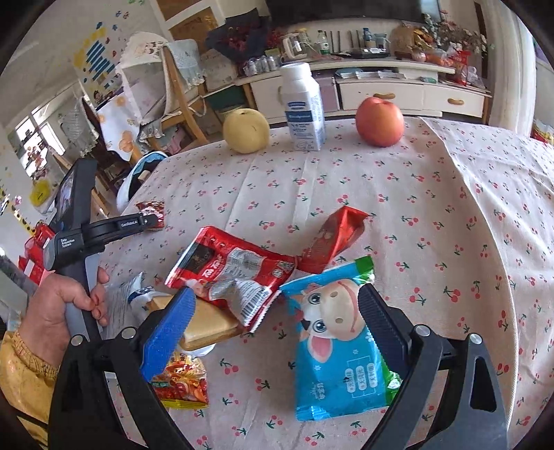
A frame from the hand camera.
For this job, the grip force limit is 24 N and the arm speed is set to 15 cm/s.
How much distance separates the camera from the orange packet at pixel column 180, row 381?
That's 119 millimeters.

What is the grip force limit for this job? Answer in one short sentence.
The grip force limit is 24 N.

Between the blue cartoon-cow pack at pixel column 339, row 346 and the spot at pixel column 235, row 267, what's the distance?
It's about 114 millimeters.

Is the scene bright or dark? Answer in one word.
Bright

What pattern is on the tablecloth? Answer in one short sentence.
It has small scattered flowers on a white background.

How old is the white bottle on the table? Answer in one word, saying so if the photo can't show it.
Unknown

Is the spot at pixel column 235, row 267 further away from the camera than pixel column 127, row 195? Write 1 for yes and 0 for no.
0

